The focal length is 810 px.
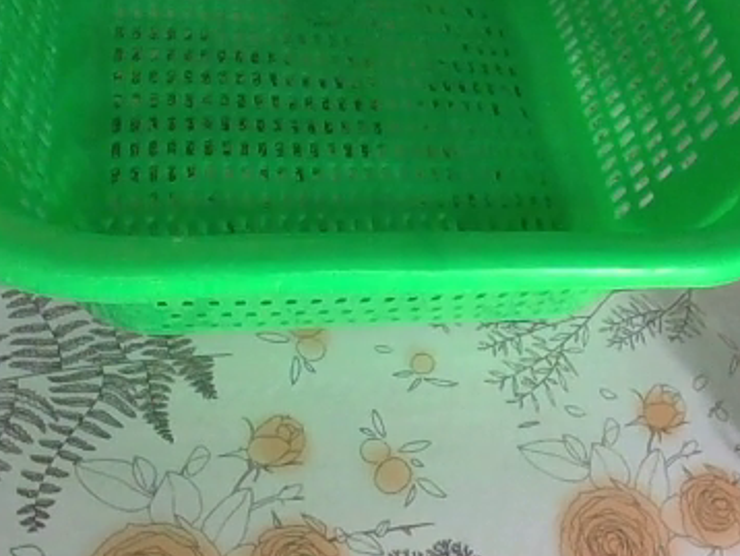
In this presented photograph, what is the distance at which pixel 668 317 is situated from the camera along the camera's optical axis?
0.310 meters

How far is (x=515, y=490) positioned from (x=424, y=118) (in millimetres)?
156

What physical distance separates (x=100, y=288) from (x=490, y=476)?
0.483ft

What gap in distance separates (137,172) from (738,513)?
247mm

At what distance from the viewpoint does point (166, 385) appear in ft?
0.865

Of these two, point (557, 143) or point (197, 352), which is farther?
point (557, 143)

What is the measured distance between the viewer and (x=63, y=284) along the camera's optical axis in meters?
0.174

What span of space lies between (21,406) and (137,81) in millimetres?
136

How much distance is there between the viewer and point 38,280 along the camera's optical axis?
0.568 ft

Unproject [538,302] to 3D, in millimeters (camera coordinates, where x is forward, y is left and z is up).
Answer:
(264, -56, -8)

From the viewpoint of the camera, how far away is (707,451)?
0.282 m

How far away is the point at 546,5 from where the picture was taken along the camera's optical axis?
14.42 inches

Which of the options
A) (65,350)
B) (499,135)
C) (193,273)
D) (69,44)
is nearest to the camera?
(193,273)

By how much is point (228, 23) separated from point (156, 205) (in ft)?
0.317

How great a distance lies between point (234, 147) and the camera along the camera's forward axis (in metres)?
0.310

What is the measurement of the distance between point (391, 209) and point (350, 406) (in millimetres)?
81

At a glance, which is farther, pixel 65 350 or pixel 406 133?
pixel 406 133

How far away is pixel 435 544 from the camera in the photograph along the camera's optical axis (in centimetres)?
25.0

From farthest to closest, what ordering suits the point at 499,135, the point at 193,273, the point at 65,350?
1. the point at 499,135
2. the point at 65,350
3. the point at 193,273

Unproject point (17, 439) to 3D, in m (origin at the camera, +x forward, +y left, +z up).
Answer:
(0.248, 0.106, -0.049)

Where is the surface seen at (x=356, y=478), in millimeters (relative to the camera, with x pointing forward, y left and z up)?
(257, 4, -64)

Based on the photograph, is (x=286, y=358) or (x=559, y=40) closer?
(x=286, y=358)

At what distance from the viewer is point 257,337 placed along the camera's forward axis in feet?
0.911
